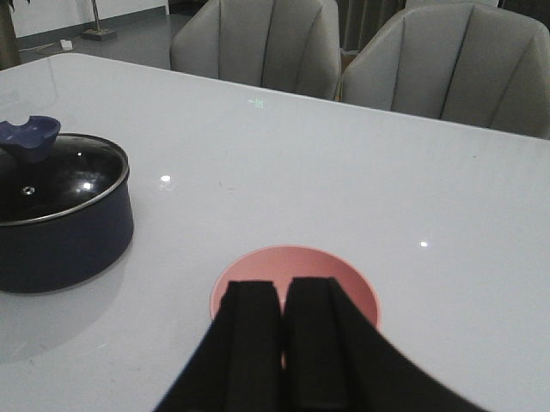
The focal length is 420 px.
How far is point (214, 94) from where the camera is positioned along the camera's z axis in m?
0.884

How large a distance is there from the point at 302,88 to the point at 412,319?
0.841 metres

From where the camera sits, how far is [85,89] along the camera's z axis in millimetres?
875

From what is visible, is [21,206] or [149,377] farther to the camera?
[21,206]

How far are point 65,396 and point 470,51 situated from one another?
3.431 ft

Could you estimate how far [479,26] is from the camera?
99.2 cm

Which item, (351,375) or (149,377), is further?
(149,377)

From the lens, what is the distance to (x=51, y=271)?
15.57 inches

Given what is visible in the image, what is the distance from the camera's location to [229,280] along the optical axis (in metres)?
0.359

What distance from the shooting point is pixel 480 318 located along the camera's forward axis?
1.336 ft

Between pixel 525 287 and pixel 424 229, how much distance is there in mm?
122

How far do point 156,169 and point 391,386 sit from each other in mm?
585

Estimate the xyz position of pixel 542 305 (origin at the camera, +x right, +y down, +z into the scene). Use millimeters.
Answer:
(269, 109, 425)

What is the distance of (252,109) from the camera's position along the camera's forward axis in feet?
2.707

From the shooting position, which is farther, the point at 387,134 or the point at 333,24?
the point at 333,24

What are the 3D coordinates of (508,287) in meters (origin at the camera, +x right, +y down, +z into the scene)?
(0.245, 0.095, 0.444)

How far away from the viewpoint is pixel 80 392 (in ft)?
1.079

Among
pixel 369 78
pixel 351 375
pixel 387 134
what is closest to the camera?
pixel 351 375

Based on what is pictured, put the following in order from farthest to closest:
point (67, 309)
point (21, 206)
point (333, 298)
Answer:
point (67, 309) > point (21, 206) > point (333, 298)

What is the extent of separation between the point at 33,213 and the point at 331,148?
18.03 inches

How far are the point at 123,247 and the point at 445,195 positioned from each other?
42.5 centimetres

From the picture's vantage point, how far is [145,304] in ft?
1.328

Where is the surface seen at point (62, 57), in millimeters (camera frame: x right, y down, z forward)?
(-517, -342, 1050)
